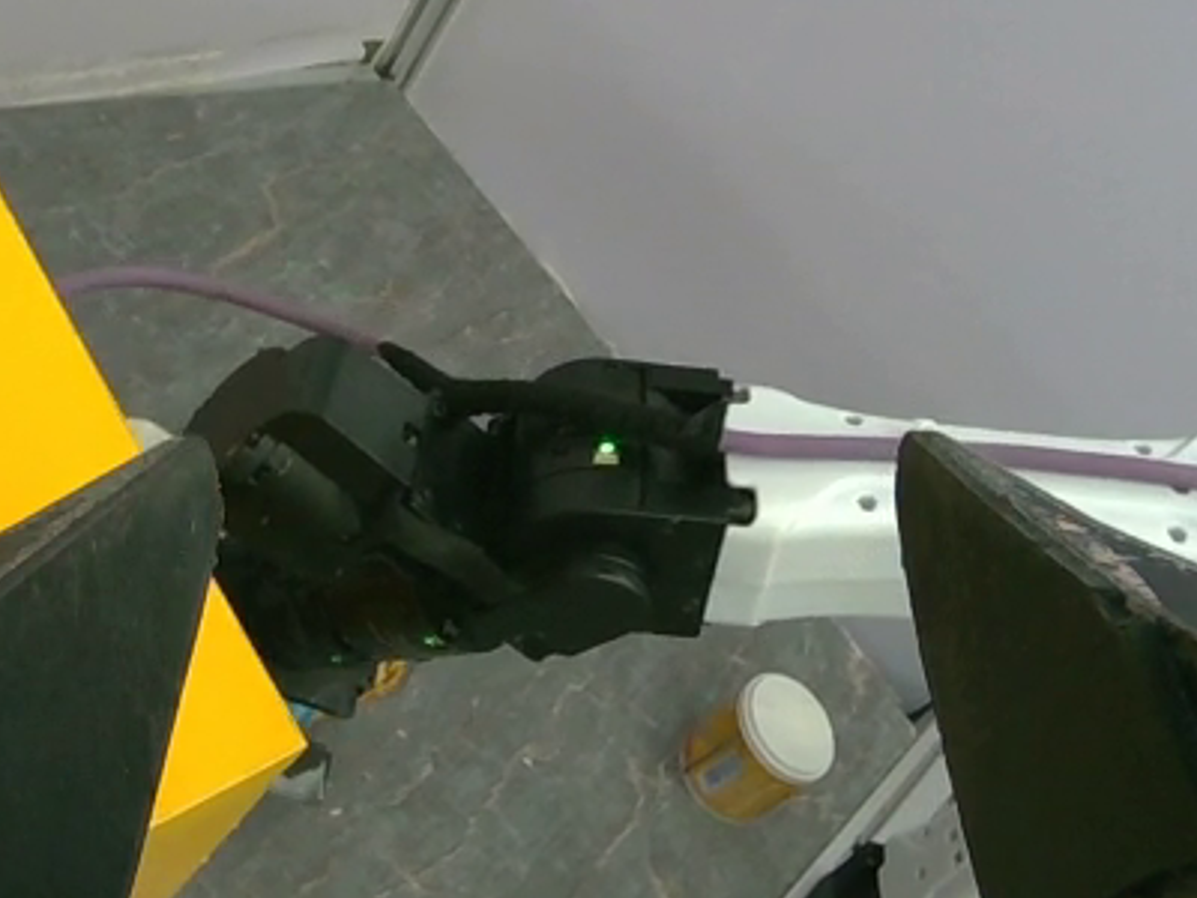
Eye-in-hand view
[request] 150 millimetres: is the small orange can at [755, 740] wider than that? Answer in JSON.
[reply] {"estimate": false}
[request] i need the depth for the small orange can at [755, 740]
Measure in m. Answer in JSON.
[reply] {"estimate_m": 0.674}
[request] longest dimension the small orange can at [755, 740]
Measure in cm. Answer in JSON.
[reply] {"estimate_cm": 9.2}
